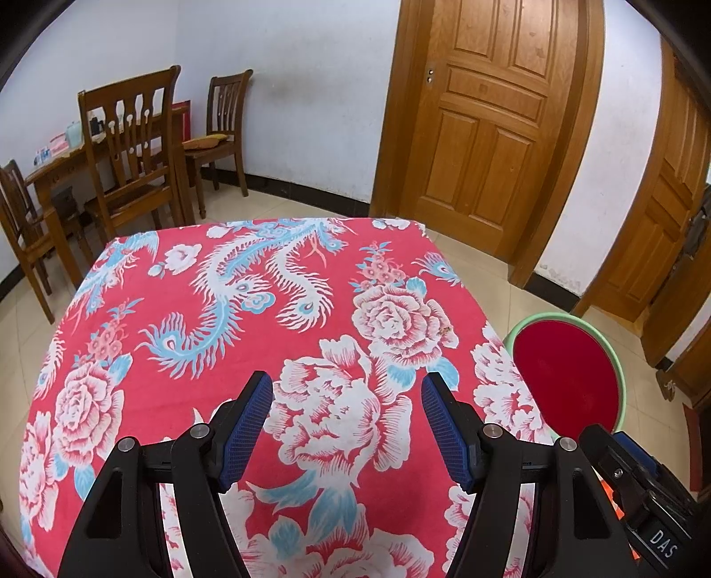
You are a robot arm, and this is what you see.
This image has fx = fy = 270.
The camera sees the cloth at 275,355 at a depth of 9.6 inches.
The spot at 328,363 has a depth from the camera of 9.7 inches.
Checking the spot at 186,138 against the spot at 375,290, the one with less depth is the spot at 375,290.
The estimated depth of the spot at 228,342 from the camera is 9.7 inches.
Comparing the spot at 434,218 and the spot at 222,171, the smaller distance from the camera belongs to the spot at 434,218.
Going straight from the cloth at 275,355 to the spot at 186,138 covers 91.3 inches.
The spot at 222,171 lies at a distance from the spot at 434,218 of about 63.9 inches.
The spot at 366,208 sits 60.5 inches from the camera.
